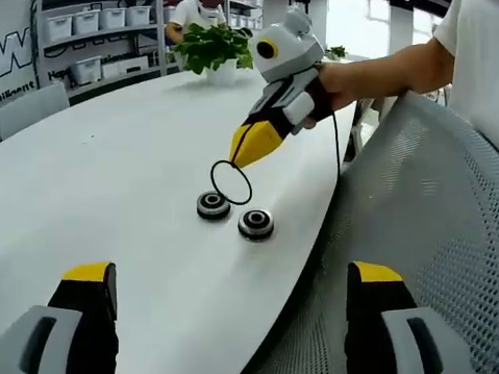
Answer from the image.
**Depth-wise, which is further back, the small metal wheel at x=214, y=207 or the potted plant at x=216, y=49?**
The potted plant.

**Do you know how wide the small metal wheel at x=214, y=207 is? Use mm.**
43mm.

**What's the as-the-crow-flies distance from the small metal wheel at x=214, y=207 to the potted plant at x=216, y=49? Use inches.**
31.7in.

